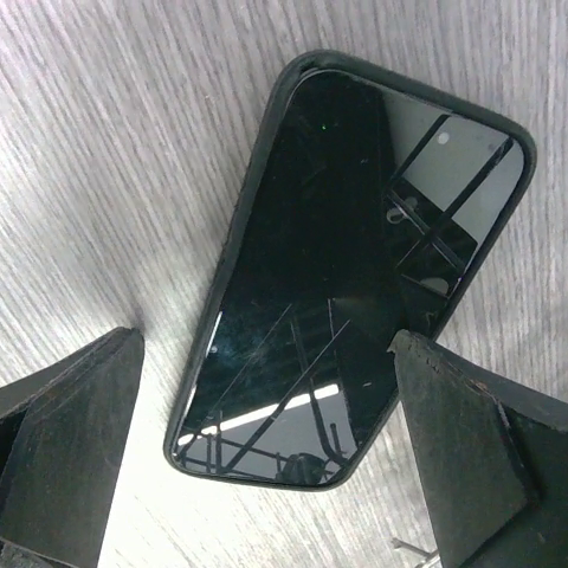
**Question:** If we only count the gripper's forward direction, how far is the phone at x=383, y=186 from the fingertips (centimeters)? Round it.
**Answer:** approximately 2cm

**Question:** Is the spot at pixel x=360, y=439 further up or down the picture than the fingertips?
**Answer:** down

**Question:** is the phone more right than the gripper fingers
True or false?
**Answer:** true

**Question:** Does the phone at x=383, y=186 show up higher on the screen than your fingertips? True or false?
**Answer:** true

